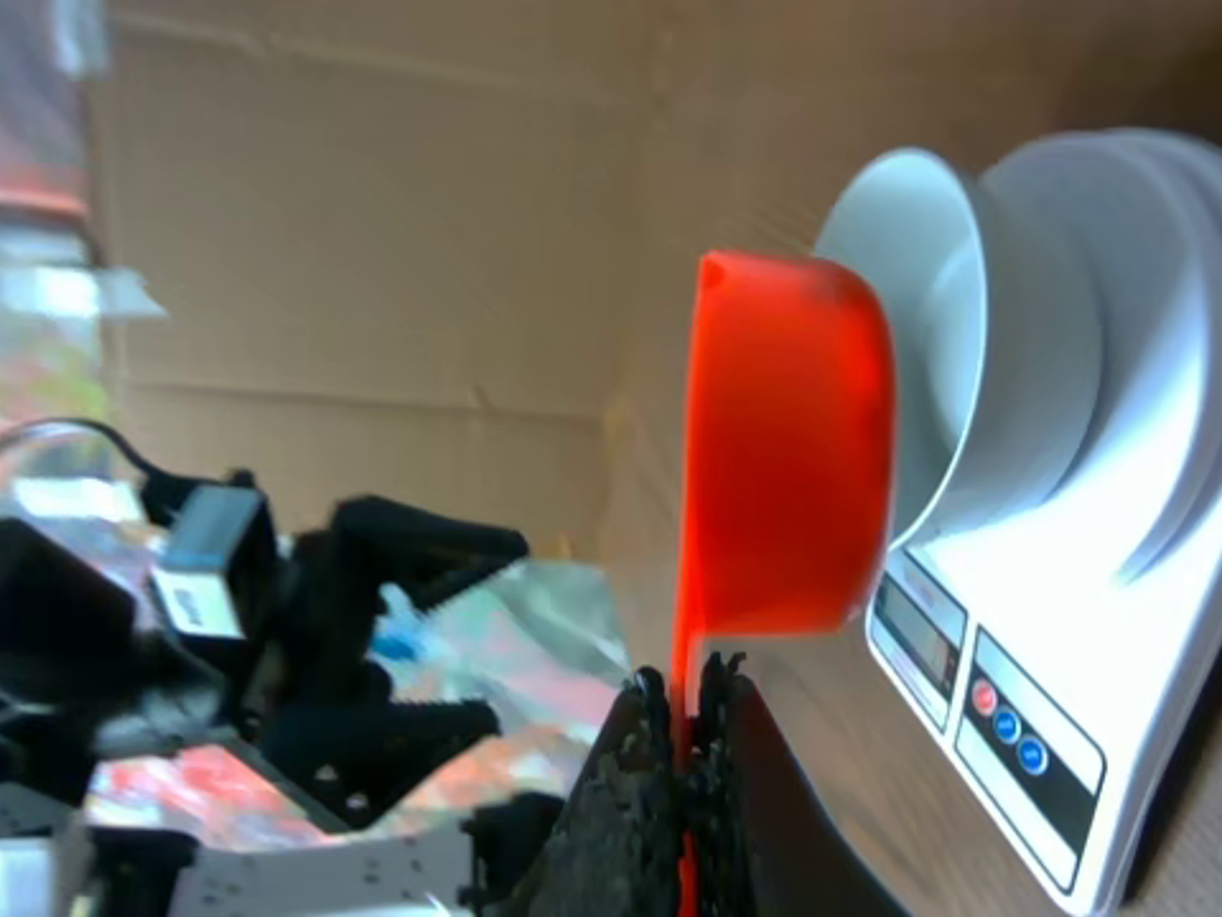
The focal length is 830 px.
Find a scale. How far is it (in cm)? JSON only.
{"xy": [1047, 620], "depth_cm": 25.2}
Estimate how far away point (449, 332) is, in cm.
99.7
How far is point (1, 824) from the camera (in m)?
0.353
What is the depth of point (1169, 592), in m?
0.210
